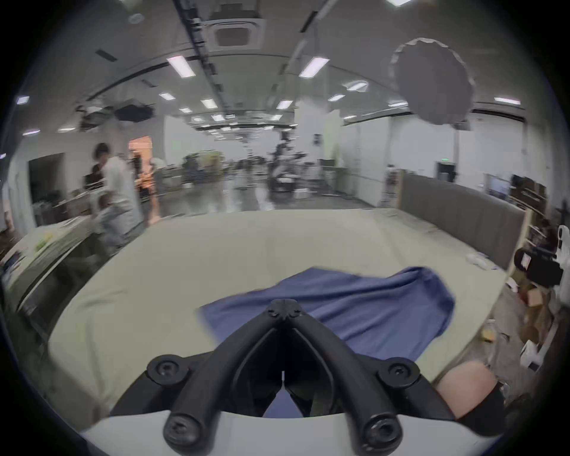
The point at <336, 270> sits 53 centimeters from the camera.
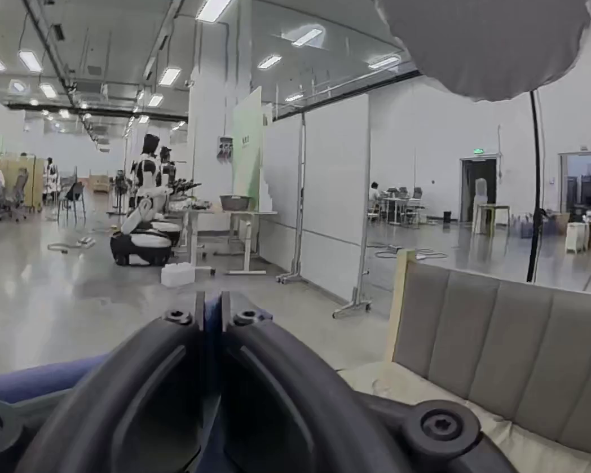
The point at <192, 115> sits 557 centimeters from the camera.
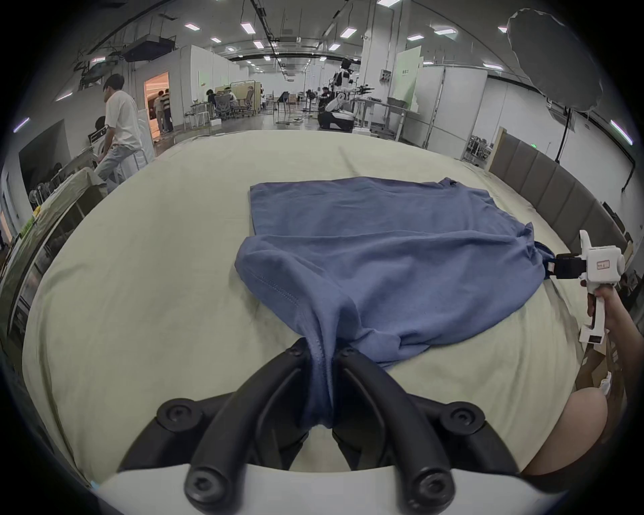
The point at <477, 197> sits 38 centimeters from the camera.
